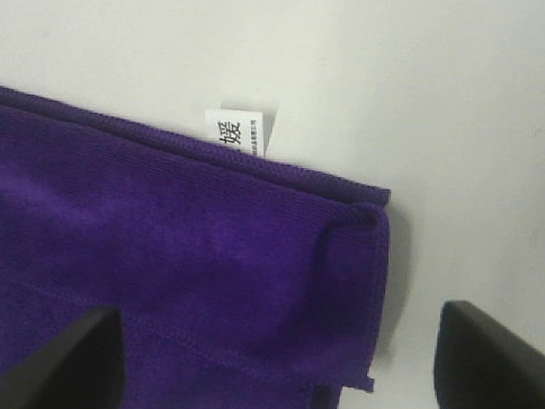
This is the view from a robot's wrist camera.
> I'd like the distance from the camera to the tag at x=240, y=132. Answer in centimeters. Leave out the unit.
23.5
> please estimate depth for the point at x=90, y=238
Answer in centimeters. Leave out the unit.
22.6
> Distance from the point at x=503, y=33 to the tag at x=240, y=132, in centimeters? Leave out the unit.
11.0
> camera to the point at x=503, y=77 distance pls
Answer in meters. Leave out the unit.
0.217
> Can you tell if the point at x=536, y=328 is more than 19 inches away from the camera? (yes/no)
No
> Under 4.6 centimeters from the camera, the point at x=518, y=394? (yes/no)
No
